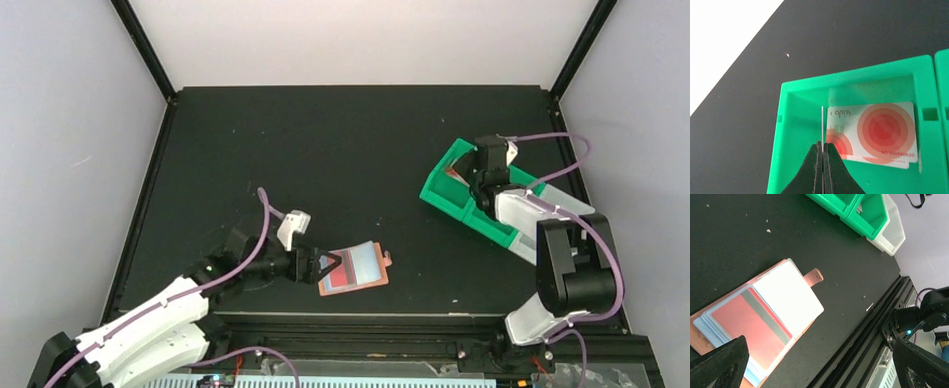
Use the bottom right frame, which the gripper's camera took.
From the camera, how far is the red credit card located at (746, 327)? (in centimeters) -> 17.6cm.
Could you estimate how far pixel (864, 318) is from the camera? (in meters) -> 0.362m.
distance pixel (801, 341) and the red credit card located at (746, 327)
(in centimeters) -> 8.6cm.
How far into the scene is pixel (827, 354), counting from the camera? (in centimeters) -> 26.0cm.
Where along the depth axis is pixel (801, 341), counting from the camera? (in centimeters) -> 23.3cm.
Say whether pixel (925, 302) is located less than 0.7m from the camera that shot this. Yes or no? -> Yes.
